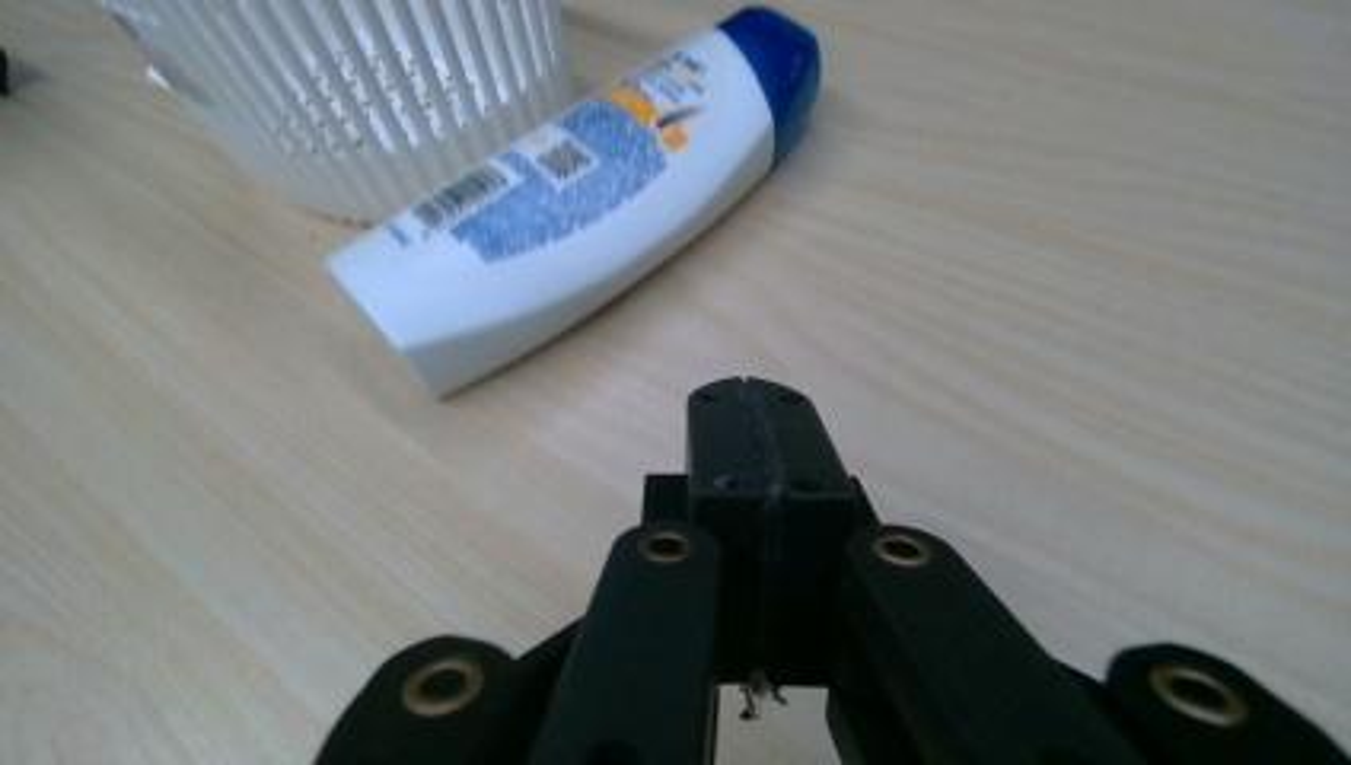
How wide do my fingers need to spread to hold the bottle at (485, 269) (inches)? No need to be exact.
about 2 inches
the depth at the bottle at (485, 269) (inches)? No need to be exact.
about 7 inches
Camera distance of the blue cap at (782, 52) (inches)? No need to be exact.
about 9 inches
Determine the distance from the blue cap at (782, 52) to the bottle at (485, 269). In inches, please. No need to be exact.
about 5 inches
